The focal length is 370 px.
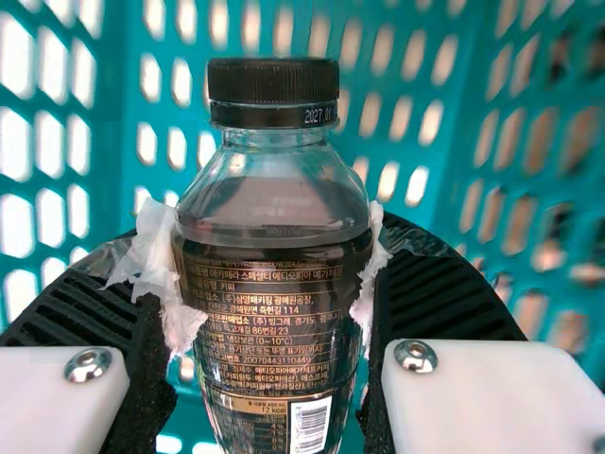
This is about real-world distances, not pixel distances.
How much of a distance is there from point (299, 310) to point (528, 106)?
0.14 meters

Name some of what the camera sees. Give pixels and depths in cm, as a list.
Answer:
- bottle (275,312): 9.5 cm

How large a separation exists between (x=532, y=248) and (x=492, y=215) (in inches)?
1.17

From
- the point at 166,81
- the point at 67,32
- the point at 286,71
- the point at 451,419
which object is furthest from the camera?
the point at 166,81

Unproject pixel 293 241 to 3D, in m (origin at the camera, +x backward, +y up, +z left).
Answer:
(-0.092, -0.005, 0.002)

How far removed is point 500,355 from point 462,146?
15.8 centimetres

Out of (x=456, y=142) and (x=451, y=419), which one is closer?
(x=451, y=419)

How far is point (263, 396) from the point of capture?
0.10 m

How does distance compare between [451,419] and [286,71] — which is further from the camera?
[286,71]

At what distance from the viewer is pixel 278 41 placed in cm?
19.4

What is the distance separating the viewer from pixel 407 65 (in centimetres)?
19.9

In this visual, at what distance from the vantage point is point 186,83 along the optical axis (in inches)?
7.88

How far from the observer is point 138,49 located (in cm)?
19.4

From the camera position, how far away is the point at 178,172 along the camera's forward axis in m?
0.21

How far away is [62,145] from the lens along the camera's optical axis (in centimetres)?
16.7

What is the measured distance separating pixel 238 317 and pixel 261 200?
0.102 feet

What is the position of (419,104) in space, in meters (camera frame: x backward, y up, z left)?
(-0.205, 0.065, -0.065)

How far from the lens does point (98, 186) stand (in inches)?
7.70
